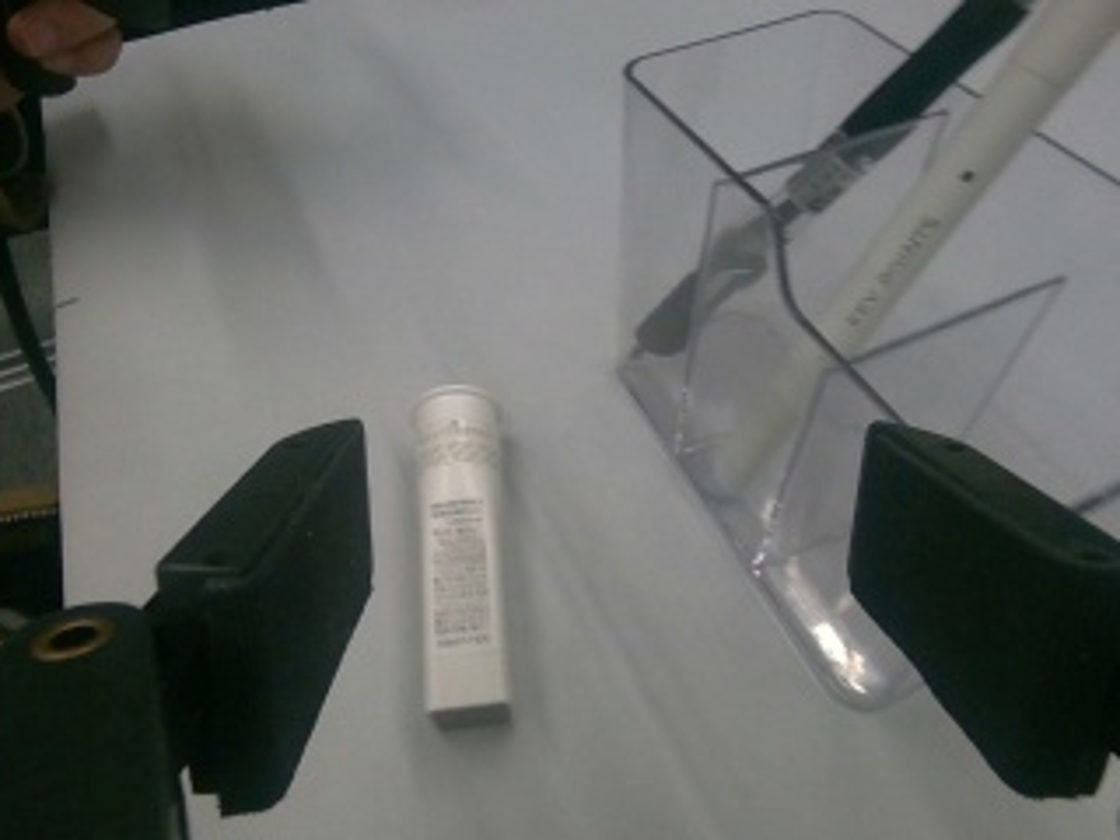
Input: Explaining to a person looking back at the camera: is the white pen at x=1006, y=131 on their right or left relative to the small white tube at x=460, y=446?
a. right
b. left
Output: b.
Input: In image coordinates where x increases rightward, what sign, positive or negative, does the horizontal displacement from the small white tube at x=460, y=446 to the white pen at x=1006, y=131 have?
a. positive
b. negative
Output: a.
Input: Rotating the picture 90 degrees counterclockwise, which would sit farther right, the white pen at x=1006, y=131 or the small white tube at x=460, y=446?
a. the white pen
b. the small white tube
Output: b.
